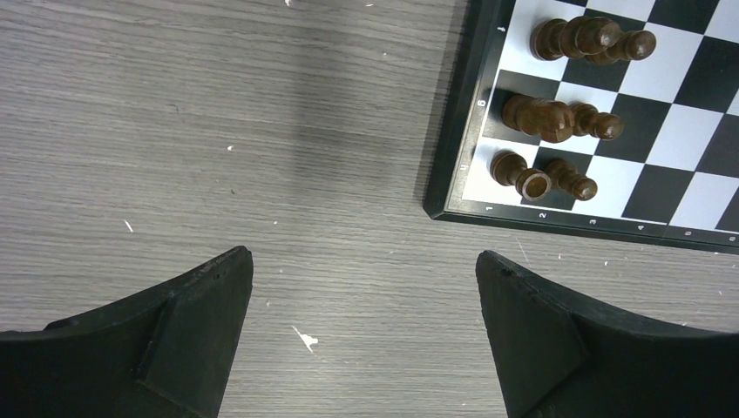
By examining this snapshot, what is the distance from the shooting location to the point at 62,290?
0.670 feet

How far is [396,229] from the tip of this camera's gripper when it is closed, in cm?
6.8

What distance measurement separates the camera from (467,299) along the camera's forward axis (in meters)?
0.24

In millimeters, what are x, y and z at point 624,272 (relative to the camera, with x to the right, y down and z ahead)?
(169, 40, 247)

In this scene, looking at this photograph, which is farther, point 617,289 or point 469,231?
point 617,289

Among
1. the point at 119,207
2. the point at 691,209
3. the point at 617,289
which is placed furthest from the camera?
the point at 617,289

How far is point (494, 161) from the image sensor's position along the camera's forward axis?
7.37 inches

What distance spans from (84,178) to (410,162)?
6.41 inches

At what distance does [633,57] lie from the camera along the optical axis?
152mm

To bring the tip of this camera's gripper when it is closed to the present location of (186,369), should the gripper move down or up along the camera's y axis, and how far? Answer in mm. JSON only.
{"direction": "down", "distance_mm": 23}

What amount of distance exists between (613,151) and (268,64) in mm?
178

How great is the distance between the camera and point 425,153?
0.654 feet

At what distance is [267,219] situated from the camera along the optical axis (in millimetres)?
203

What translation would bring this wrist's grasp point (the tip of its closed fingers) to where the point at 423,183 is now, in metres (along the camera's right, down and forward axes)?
(0.032, -0.033, 0.056)

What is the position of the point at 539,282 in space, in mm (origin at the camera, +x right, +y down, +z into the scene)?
(47, 20, 103)

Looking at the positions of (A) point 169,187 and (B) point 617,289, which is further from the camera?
(B) point 617,289

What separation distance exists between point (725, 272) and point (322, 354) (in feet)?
0.92

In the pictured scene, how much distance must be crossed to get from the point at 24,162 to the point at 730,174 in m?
0.37

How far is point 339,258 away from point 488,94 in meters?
0.12

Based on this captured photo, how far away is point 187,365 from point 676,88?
239 millimetres

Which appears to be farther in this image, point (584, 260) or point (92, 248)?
point (584, 260)

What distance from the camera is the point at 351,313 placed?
0.23m

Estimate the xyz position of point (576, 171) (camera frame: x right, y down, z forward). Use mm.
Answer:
(102, -19, 185)

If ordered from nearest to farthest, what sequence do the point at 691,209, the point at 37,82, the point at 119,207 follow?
the point at 37,82, the point at 119,207, the point at 691,209

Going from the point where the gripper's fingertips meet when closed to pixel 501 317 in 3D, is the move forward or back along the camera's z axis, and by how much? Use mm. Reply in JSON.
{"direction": "back", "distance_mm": 31}

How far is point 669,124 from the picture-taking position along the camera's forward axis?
0.19 metres

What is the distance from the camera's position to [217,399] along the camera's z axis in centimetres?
11.5
